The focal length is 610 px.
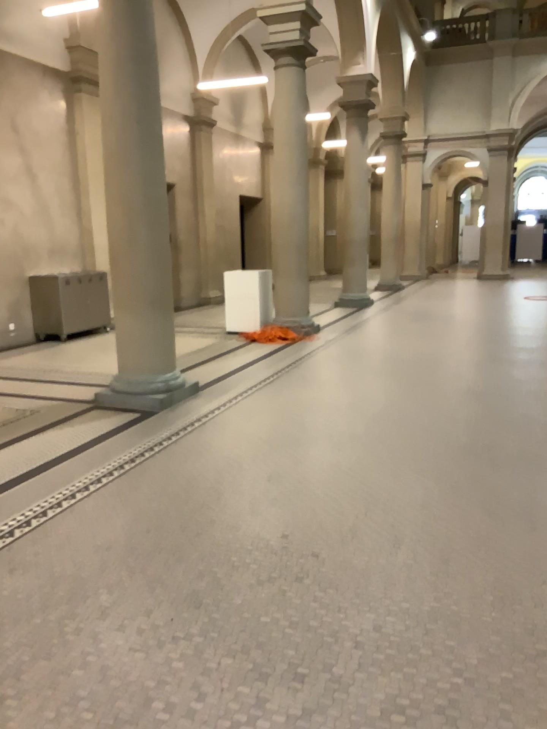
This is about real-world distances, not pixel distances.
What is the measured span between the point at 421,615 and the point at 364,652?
1.10 feet

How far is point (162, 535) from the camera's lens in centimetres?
317

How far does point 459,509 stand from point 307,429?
1.68m

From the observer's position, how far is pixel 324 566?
2.83 meters

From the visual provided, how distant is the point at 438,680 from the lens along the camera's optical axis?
6.85 feet

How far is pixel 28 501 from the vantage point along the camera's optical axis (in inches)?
142

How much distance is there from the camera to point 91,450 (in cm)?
447

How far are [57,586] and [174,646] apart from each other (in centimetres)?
72

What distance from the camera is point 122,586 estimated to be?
2695 mm

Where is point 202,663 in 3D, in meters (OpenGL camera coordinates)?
(-0.25, -1.10, -2.20)

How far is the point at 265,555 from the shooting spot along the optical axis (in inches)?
116

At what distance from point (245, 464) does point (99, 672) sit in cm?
209

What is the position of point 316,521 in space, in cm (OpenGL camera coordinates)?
(24, -89, -330)

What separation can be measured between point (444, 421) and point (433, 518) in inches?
69.0

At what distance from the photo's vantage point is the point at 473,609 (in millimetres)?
2477

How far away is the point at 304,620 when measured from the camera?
95.7 inches

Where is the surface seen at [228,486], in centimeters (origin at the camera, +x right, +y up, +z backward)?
(-28, -81, -380)
